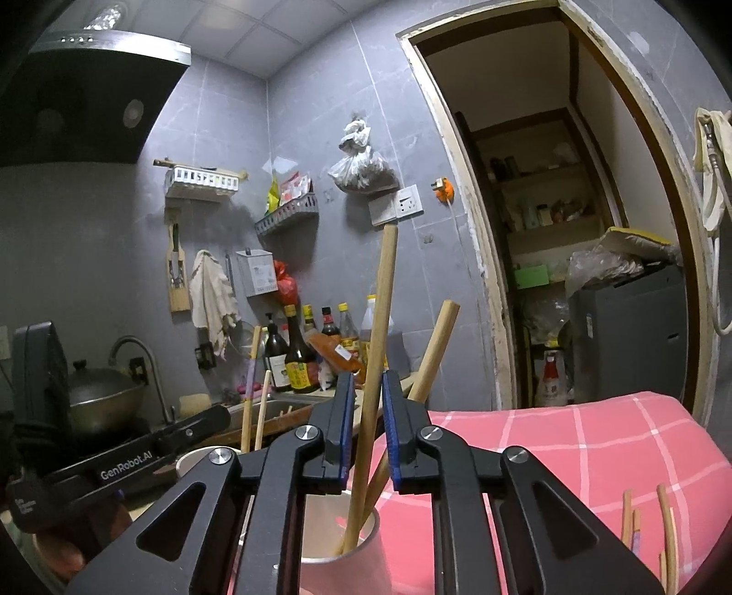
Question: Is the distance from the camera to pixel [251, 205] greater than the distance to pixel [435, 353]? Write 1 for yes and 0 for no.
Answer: 1

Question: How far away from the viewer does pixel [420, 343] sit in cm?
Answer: 81.2

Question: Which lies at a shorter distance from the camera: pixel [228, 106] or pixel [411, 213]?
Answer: pixel [411, 213]

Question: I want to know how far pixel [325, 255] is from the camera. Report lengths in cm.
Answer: 97.9

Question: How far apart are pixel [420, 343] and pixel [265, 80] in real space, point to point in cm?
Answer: 158.0

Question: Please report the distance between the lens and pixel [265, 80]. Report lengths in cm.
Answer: 112.8

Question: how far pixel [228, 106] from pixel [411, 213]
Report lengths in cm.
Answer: 100.3

